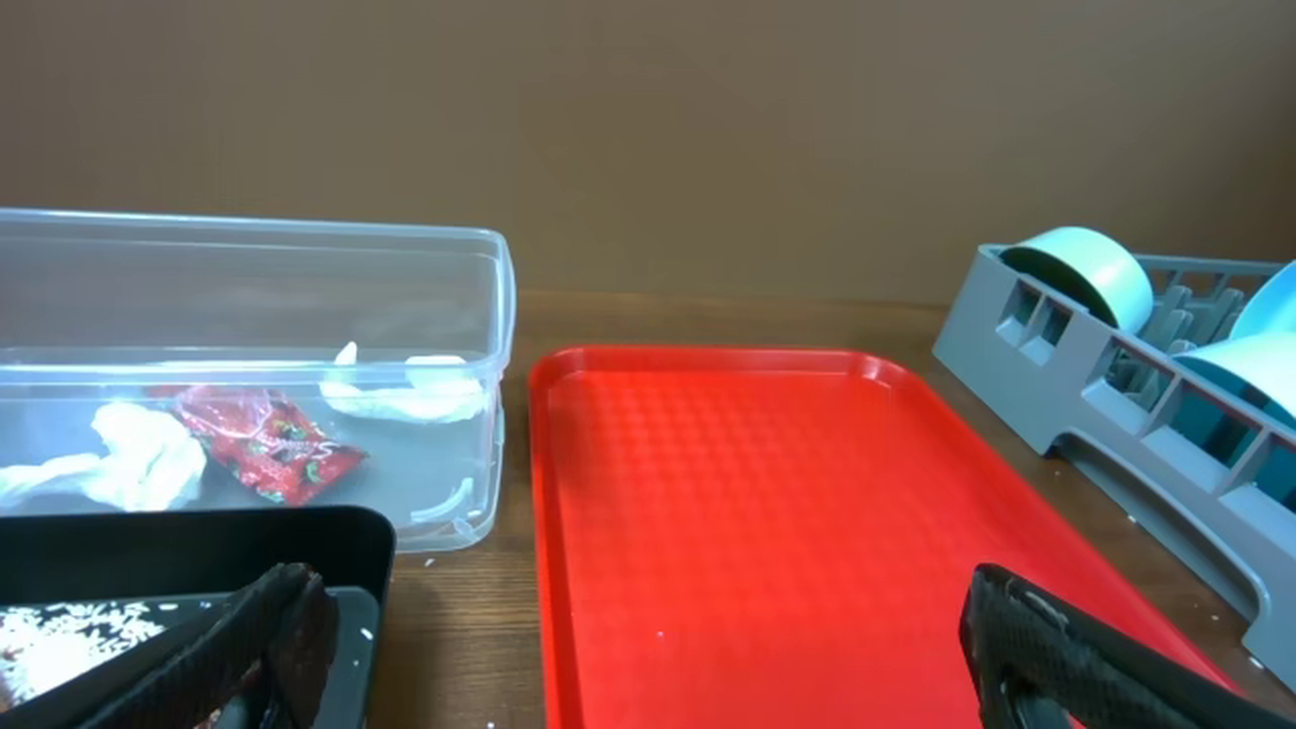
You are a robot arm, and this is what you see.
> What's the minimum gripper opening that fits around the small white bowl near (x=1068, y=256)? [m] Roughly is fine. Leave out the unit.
0.05
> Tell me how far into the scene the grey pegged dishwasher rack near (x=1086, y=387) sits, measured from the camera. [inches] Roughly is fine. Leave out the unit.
17
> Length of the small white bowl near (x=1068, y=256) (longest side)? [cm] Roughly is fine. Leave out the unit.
9
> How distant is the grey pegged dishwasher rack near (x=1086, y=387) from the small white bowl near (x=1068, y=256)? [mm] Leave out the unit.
101
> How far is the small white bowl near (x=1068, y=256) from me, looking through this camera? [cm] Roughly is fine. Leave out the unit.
47
